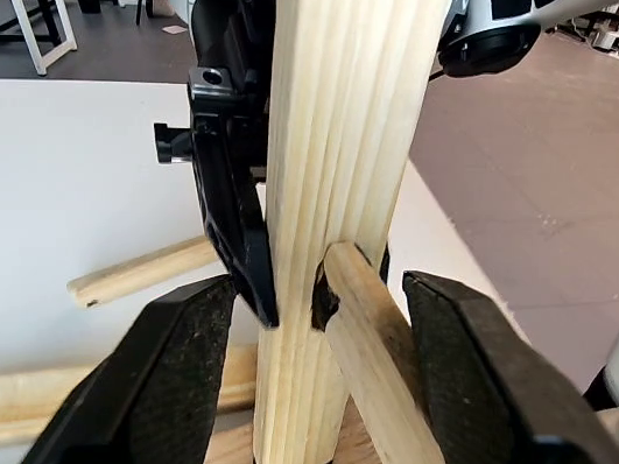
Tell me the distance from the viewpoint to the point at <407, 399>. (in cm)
7.6 cm.

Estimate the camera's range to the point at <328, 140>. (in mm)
96 mm.

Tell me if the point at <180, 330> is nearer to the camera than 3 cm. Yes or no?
No.

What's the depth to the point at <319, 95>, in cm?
9.1 cm.

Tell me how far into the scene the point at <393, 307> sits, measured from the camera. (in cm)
9.1 cm.

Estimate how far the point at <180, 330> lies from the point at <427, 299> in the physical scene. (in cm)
5.1 cm.

